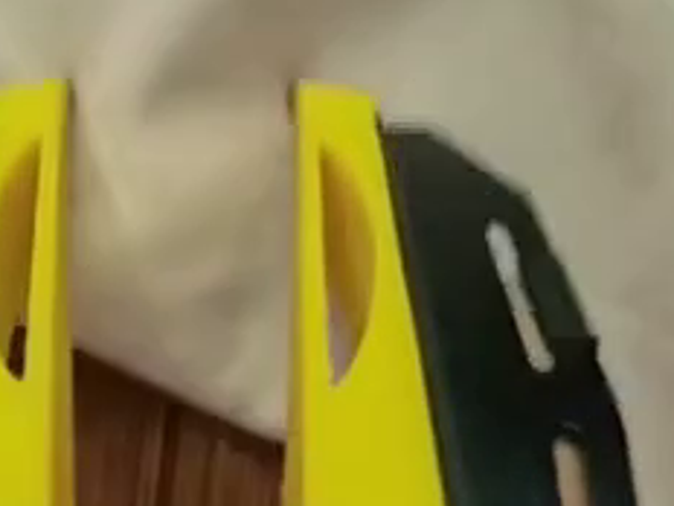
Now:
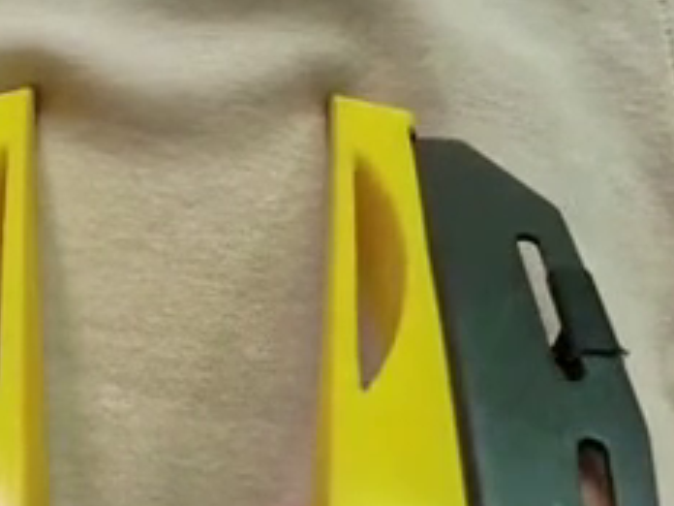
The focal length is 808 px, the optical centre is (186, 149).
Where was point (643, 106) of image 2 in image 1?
out of view
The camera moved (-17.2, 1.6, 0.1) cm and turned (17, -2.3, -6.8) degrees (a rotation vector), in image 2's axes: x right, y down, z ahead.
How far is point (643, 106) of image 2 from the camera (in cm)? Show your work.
In image 1: out of view, so can't triangulate
Depth by eye ~ 15.0 cm
